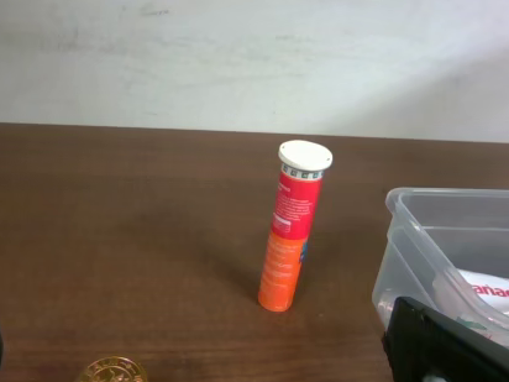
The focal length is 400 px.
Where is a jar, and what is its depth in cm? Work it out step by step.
Location: (110, 381)
Opposite edges: (77, 378), (147, 378)
Apparent size = 147 − 77 = 70 px
True size ≈ 3.7 cm
Distance = focal length × true size / apparent size = 400 × 3.7 / 70 = 21.1 cm
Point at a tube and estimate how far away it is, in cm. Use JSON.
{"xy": [292, 226], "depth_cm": 27.6}
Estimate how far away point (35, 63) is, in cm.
57.8
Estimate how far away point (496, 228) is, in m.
0.31
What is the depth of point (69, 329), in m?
0.30
